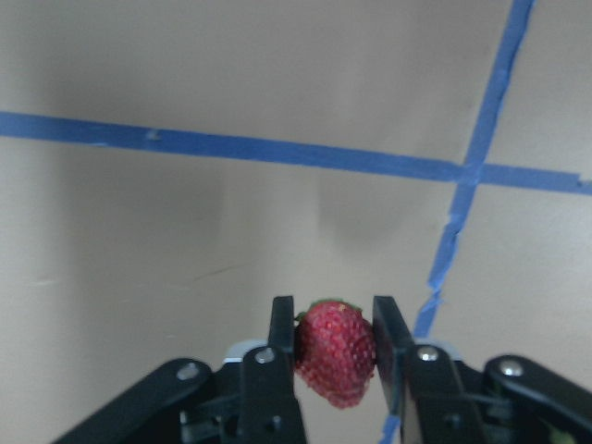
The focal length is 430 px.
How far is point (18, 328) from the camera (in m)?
0.21
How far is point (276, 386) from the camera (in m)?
0.10
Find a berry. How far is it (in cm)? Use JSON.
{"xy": [336, 349], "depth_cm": 13.6}
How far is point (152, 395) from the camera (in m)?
0.10
